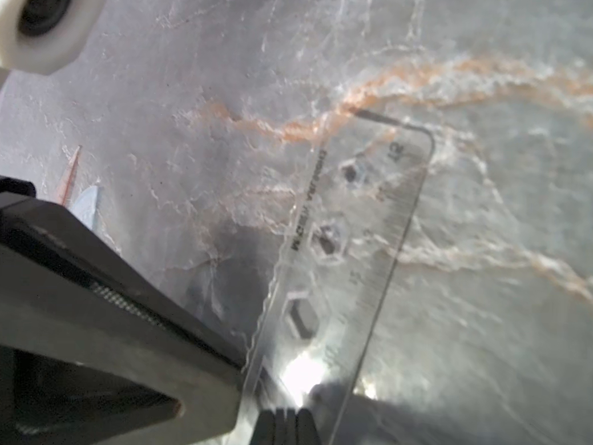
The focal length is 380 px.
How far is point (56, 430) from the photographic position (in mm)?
92

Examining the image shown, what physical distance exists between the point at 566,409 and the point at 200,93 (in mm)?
147

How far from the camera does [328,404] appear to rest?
0.098 meters

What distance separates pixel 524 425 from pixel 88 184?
23.6cm

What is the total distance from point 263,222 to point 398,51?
5.9cm

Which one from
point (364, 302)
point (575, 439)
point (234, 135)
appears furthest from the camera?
point (234, 135)

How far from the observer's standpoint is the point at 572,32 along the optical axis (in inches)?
2.94

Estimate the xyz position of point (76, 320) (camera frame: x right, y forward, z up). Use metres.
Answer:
(-0.048, 0.081, -0.020)

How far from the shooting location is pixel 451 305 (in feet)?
0.270

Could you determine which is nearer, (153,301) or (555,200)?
(555,200)

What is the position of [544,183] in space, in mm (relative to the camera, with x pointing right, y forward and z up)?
(46, 75, 7)

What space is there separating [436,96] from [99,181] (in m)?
0.194

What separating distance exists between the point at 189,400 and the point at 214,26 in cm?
13.2

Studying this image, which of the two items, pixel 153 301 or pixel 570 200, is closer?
pixel 570 200

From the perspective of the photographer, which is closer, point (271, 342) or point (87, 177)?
point (271, 342)

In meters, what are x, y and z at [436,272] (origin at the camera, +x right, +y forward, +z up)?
(0.030, 0.085, -0.010)

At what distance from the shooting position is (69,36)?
0.289 feet

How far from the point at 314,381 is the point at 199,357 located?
31 mm

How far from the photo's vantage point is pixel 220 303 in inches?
5.16

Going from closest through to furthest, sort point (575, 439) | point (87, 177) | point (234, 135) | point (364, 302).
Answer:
1. point (575, 439)
2. point (364, 302)
3. point (234, 135)
4. point (87, 177)

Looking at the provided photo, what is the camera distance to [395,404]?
0.286 ft

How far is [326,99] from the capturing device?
11.2cm

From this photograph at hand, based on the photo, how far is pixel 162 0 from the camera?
0.631 ft
